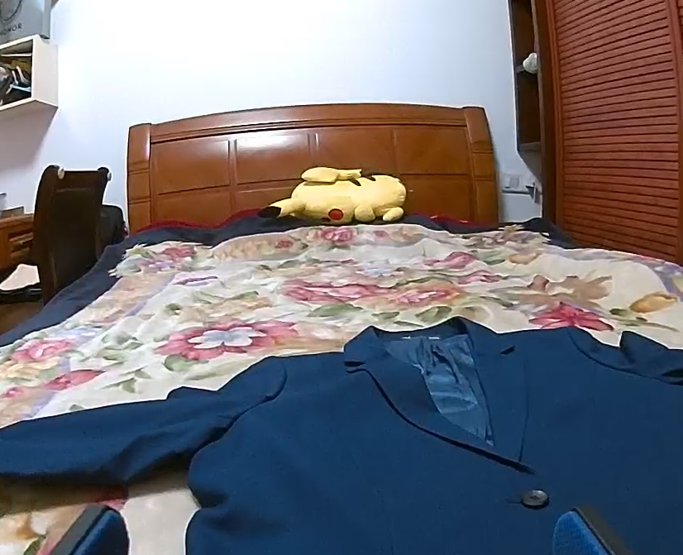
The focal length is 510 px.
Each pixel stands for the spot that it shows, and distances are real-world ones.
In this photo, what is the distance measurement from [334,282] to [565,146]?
106.4 cm

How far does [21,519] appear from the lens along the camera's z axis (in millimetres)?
298

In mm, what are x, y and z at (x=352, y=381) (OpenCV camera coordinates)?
(11, 101, 487)

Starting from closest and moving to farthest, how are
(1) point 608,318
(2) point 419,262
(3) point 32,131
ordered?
(1) point 608,318
(2) point 419,262
(3) point 32,131

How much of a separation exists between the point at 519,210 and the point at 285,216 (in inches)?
42.63

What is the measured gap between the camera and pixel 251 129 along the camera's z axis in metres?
1.925

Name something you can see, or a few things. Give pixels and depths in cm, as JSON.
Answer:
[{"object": "floral blanket", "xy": [280, 302], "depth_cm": 93.8}, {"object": "yellow plush toy", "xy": [341, 197], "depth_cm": 173.4}, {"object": "wooden headboard", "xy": [306, 153], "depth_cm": 192.9}, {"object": "dark blue suit jacket", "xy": [372, 542], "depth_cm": 26.7}]

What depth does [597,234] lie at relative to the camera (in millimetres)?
1473

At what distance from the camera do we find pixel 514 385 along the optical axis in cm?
49.3

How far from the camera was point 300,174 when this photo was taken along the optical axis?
1915 mm

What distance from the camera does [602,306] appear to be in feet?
2.641

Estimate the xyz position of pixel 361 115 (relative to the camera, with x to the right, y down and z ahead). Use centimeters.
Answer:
(7.9, -65.3, 197.1)

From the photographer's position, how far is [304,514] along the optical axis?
296mm

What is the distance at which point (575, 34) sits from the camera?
1.463 meters

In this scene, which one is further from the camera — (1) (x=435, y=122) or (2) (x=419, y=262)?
(1) (x=435, y=122)

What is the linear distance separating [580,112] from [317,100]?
1.014 meters

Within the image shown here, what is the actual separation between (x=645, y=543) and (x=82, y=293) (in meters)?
1.231

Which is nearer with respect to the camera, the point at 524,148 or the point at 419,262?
the point at 419,262
